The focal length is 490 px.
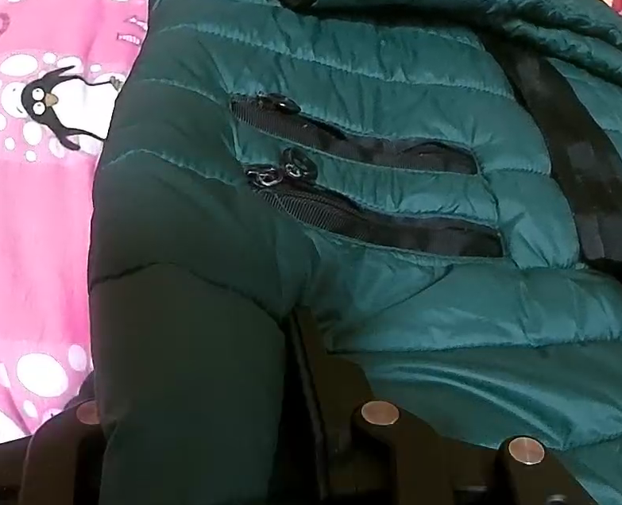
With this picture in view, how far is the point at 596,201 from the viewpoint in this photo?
0.198 metres

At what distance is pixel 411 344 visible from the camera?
0.451 ft

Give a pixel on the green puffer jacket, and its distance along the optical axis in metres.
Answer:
(438, 180), 0.181 metres

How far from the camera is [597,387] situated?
5.47 inches

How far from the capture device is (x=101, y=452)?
7.5cm

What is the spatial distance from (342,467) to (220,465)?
0.021m

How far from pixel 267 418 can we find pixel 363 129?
12.9cm

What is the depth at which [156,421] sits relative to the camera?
78 millimetres

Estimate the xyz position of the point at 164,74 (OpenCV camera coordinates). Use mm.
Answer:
(-53, -66, 165)

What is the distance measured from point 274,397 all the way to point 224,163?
0.239 ft

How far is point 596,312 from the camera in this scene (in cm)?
15.9

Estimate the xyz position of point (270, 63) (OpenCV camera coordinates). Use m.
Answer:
(-0.015, -0.077, 0.188)

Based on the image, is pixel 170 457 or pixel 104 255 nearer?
pixel 170 457

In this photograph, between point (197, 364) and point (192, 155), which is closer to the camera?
point (197, 364)

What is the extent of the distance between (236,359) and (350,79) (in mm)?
146

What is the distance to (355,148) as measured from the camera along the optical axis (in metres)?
0.177

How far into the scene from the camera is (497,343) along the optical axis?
0.144m

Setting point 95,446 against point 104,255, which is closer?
point 95,446
